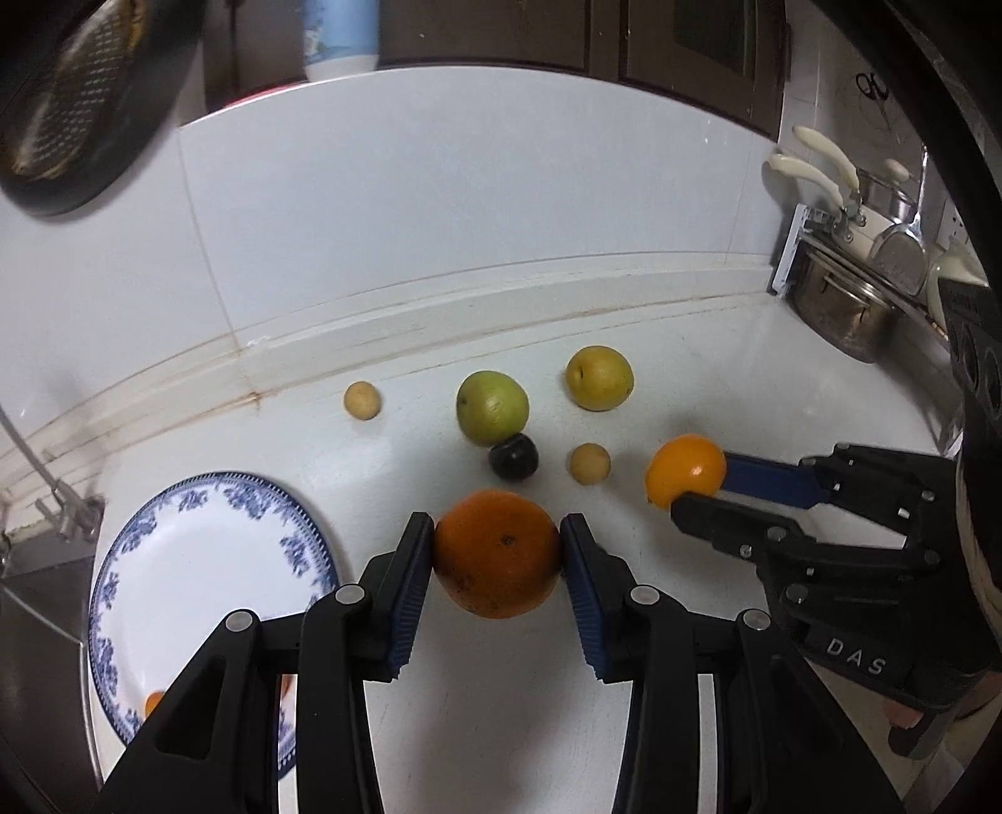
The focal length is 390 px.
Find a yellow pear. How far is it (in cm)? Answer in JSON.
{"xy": [597, 377], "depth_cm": 25.8}
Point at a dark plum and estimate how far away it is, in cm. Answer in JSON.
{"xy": [514, 456], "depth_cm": 22.8}
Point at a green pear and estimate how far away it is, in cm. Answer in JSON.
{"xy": [492, 407], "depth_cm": 23.3}
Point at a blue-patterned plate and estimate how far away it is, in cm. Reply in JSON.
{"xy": [187, 563], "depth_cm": 18.0}
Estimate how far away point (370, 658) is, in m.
0.065
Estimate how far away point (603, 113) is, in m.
0.248
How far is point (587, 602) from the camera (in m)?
0.086
